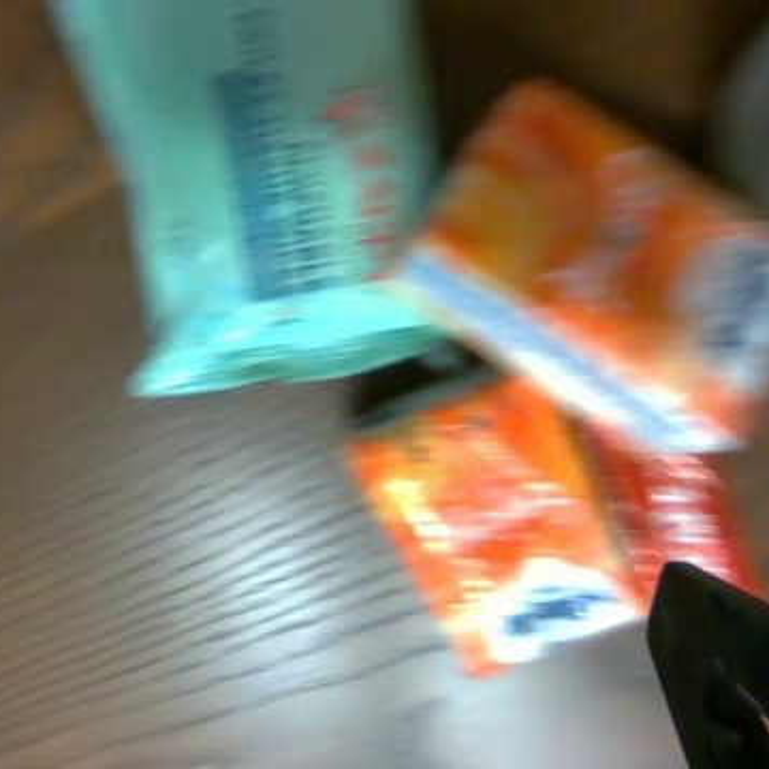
gripper needs to line up with the packet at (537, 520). which way should it move sideways, left or right?

right

Is the package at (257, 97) found to the left or right of the packet in this wrist-cam image?

left

Ignoring left and right, is the packet up or down from the package in the picture?

down

